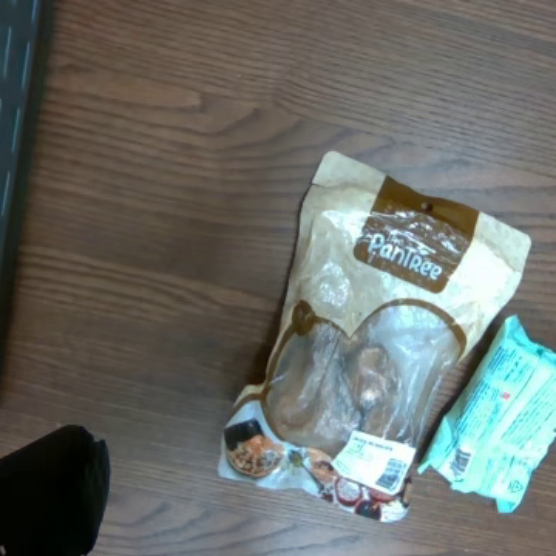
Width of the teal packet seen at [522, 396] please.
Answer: 71 mm
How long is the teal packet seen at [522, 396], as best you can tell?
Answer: 115 mm
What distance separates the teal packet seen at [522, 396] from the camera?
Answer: 336 mm
